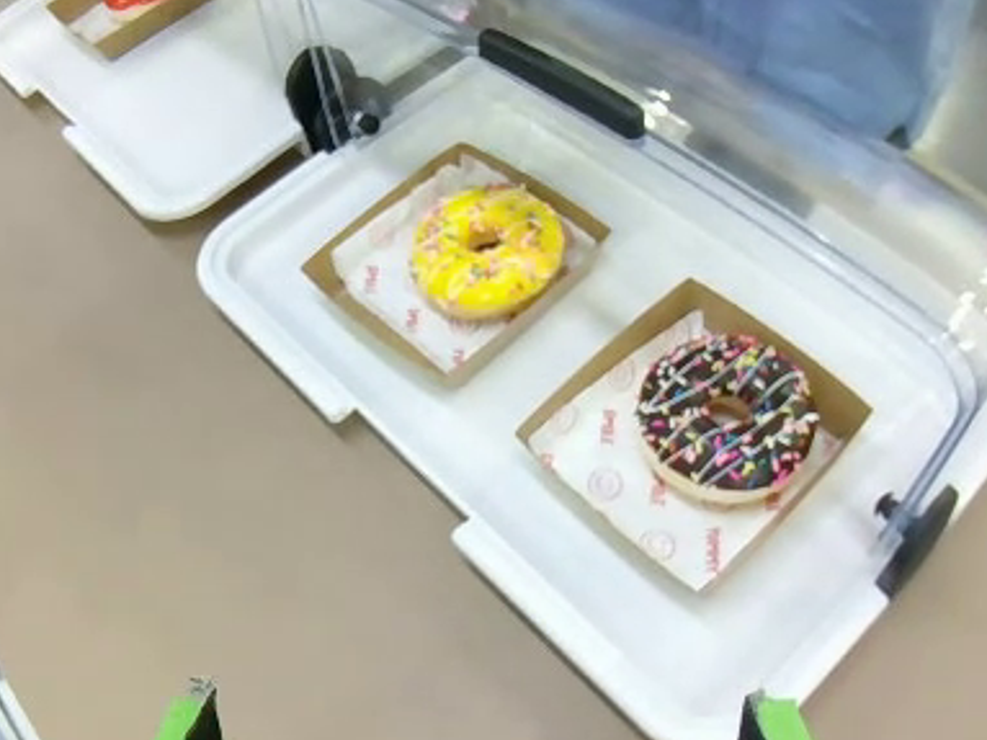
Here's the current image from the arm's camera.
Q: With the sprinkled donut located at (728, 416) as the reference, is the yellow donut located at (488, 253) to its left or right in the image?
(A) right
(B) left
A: (B) left
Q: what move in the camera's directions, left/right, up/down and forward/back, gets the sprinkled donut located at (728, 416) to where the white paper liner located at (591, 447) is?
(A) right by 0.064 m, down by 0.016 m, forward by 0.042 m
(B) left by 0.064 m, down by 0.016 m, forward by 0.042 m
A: (B) left by 0.064 m, down by 0.016 m, forward by 0.042 m
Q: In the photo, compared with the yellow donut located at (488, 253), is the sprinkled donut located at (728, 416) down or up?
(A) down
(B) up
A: (A) down
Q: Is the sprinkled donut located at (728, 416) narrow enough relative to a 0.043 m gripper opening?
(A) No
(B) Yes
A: (A) No
